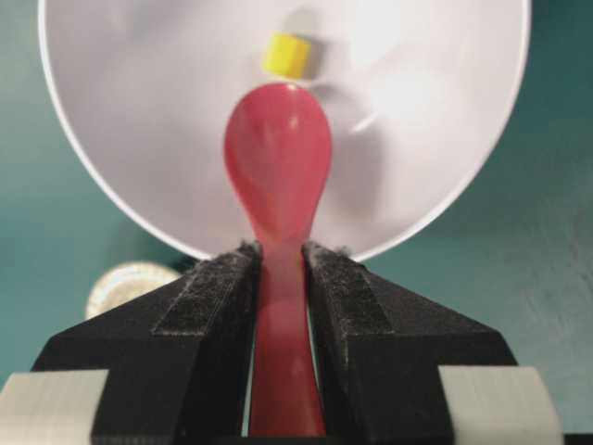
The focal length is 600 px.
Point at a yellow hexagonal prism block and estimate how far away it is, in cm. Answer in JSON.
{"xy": [285, 55], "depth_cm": 20.5}
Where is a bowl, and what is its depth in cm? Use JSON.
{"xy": [445, 184], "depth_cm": 17.7}
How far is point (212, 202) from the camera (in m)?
0.215
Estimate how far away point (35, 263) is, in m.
0.310
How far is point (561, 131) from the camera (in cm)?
22.6
